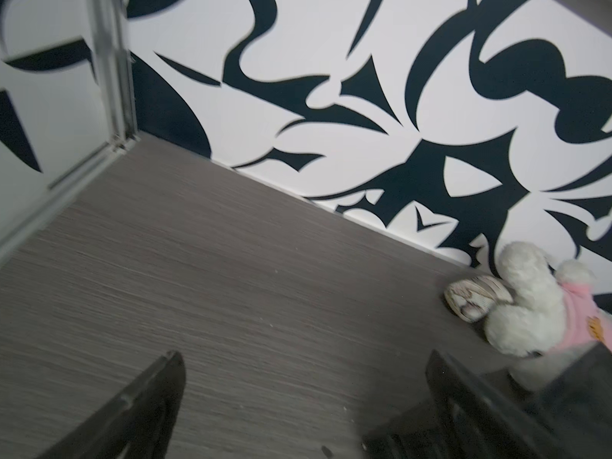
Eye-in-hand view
Do you think the spot at pixel x=404, y=47 or the spot at pixel x=425, y=175 is closer to the camera?
The spot at pixel x=404, y=47 is the nearer one.

depth of the spot at pixel x=188, y=315
Estimated at 29.8 centimetres.

How far apart, point to point, are the spot at pixel x=188, y=315 and the spot at pixel x=238, y=339?
Best guess: 6.4 centimetres.

Distance of the spot at pixel x=322, y=324 from the lens?
The depth is 35.7 centimetres.

How far away from the viewer does the spot at pixel x=478, y=394 sit?
7.0 centimetres, roughly.

